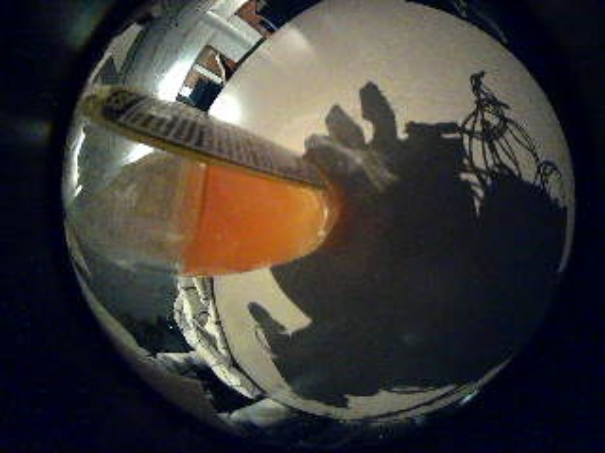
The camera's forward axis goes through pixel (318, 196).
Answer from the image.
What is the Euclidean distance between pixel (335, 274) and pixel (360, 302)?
~20 millimeters
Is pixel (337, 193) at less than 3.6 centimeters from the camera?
No
